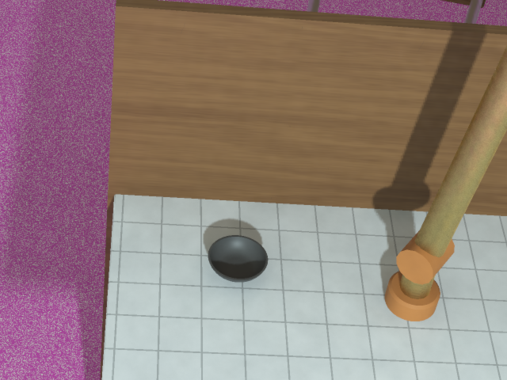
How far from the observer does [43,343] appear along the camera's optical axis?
268.0 centimetres

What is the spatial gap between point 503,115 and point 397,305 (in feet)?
1.252

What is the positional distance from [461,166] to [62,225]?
1636 millimetres

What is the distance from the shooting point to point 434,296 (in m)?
1.686

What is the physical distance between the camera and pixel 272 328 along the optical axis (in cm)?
165.5

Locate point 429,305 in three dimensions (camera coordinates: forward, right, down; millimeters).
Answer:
(1676, 251, 165)

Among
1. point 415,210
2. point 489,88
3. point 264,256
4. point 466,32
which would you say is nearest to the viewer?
point 489,88

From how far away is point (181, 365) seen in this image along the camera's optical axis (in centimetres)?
159.2

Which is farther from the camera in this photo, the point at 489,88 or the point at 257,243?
the point at 257,243

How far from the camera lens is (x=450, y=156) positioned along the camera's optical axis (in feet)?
5.823

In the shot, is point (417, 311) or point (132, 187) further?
point (132, 187)

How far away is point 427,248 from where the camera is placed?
5.267 ft

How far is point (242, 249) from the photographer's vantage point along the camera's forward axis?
68.62 inches

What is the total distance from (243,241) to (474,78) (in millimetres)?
410

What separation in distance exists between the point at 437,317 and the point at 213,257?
0.337m

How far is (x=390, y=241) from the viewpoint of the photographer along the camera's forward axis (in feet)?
5.913

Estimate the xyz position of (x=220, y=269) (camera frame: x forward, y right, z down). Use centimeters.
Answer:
(171.5, -4.8, 11.6)

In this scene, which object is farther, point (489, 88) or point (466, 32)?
point (466, 32)

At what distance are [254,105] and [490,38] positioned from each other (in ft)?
1.127

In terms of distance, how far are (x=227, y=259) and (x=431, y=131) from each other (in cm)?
35.4

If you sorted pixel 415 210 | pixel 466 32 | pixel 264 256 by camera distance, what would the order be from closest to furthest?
pixel 466 32 → pixel 264 256 → pixel 415 210

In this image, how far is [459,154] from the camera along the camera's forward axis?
148.7 centimetres

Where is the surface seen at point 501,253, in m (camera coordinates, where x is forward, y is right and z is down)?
(1.812, 0.382, 0.098)
